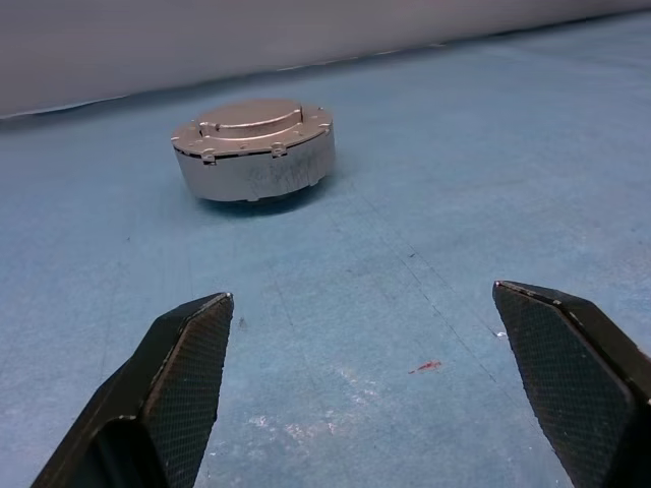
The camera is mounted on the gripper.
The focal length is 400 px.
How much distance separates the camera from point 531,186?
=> About 216 millimeters.
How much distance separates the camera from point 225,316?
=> About 100 millimeters.
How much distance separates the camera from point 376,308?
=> About 154 millimeters.
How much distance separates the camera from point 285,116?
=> About 218 millimeters.
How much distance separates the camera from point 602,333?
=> About 69 millimeters.
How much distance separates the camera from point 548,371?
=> About 80 millimeters.
